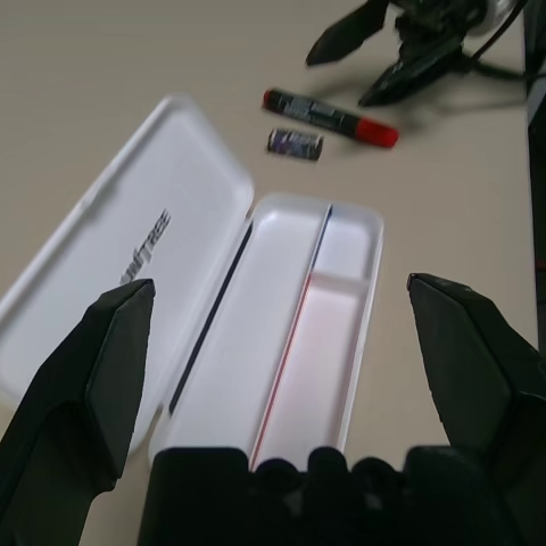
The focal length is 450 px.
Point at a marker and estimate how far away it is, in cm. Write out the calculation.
Location: (295, 107)
Endpoints: (264, 96), (396, 139)
Size in pixels = √((396 - 264)² + (139 - 96)²) = 139 px
Actual size ≈ 12.4 cm
Depth = focal length × actual size / size in pixels = 450 × 12.4 / 139 = 40.1 cm
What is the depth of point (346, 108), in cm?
40.5
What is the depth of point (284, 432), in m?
0.218
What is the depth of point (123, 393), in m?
0.095
